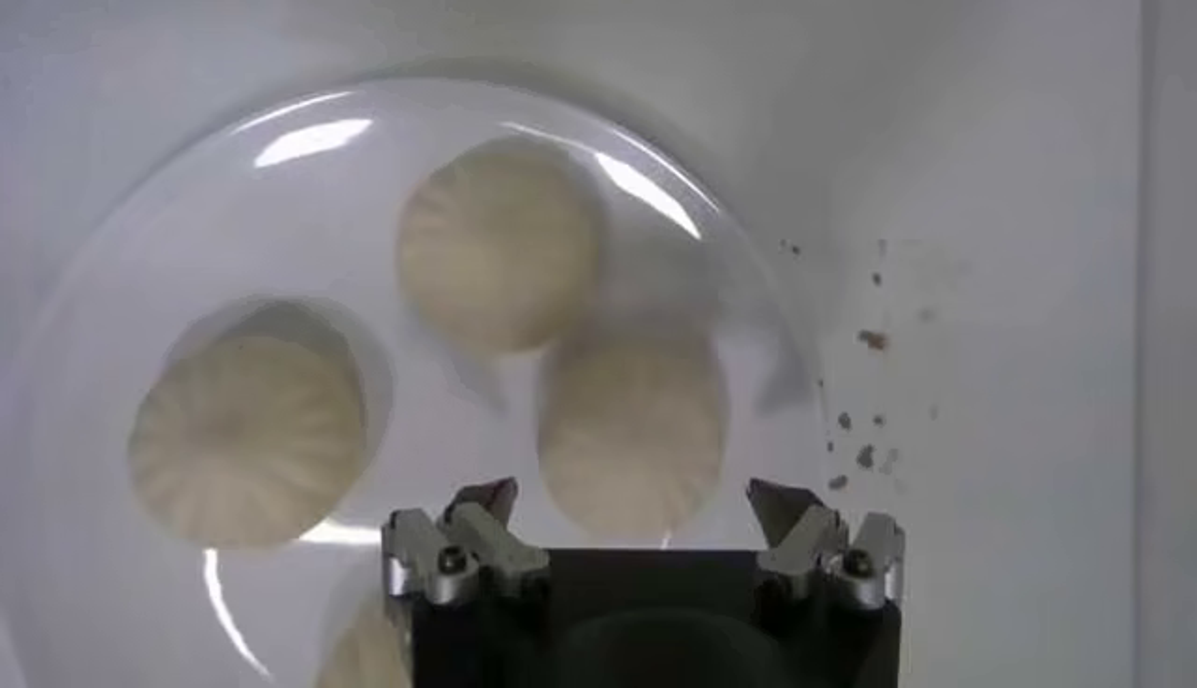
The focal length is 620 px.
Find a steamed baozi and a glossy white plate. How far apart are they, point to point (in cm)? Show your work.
Steamed baozi: pixel (500, 243), depth ≈ 23.2 cm
Glossy white plate: pixel (113, 264), depth ≈ 23.2 cm
Gap across the image ≈ 14.7 cm
Depth gap = 23.2 - 23.2 = 0.0 cm
Distance = √(gap across the image² + depth gap²) = √(14.7² + 0.0²) = 14.7 cm
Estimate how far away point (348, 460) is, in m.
0.23
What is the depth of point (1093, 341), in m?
0.32
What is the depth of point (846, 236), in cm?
29.9
